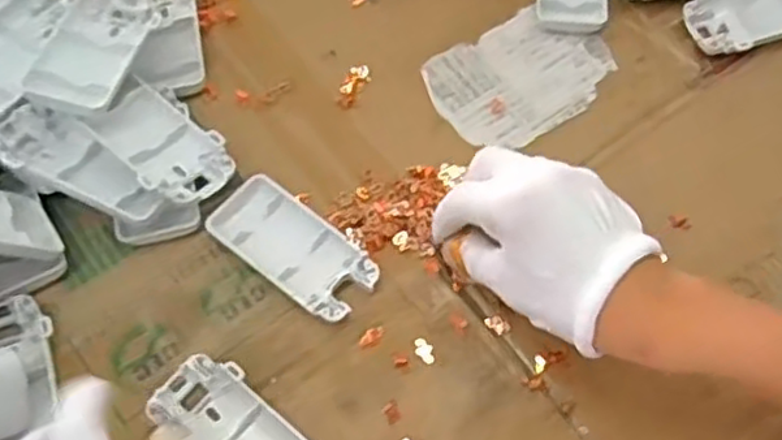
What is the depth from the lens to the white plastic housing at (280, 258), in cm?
46.6
